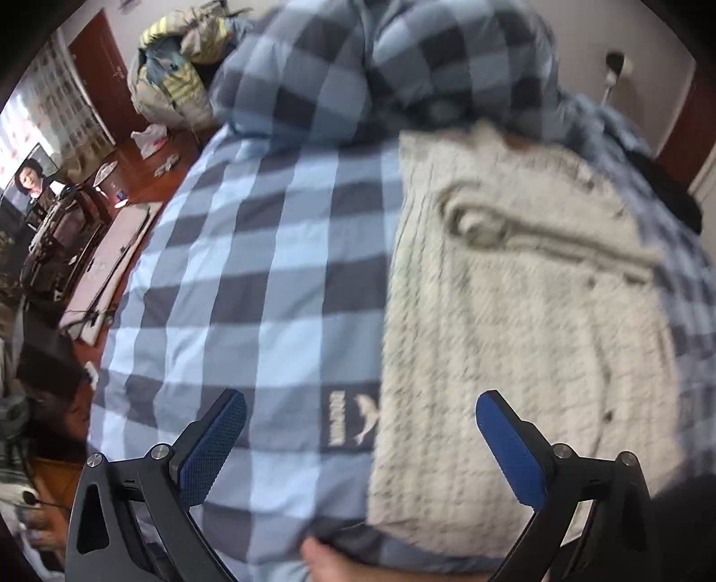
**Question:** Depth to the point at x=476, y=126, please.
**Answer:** 39.1 centimetres

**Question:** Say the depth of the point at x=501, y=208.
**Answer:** 30.2 centimetres

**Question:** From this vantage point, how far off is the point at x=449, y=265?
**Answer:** 29.8 centimetres

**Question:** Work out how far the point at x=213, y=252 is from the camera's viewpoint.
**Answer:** 36.1 centimetres

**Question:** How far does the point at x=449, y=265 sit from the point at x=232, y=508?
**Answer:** 36.7 centimetres

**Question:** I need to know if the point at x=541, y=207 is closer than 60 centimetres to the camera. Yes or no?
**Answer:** yes

